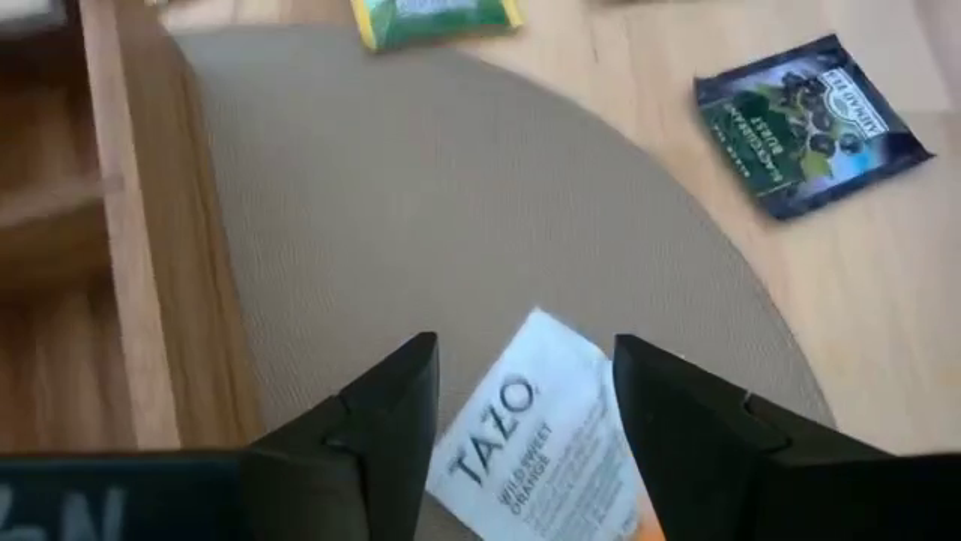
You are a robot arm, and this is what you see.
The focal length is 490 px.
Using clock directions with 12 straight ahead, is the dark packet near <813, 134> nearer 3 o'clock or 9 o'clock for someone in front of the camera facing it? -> 9 o'clock
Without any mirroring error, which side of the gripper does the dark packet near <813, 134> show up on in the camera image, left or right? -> Right
